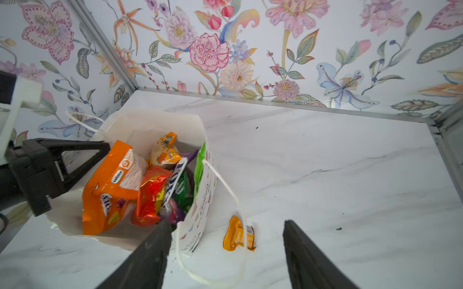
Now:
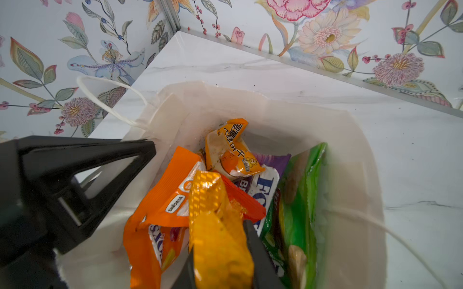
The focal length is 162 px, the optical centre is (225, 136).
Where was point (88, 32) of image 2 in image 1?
[57, 102]
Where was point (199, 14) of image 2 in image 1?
[150, 76]
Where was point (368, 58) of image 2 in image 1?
[267, 86]
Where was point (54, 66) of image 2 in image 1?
[26, 132]
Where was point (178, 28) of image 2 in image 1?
[136, 88]
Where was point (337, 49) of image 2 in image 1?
[246, 84]
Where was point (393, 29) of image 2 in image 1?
[270, 67]
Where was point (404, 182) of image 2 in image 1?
[301, 161]
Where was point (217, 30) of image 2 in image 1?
[166, 85]
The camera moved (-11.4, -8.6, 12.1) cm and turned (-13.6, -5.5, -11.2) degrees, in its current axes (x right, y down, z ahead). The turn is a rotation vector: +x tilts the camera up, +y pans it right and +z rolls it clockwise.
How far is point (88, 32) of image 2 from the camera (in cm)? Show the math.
Match in image 1: (57, 102)
Lens distortion: small, but non-square pixels can throw off triangulation
Depth by eye ~ 44.6 cm
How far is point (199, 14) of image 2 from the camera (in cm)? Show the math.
Match in image 1: (150, 76)
Lens distortion: small, but non-square pixels can throw off triangulation
Depth by eye ~ 57.4 cm
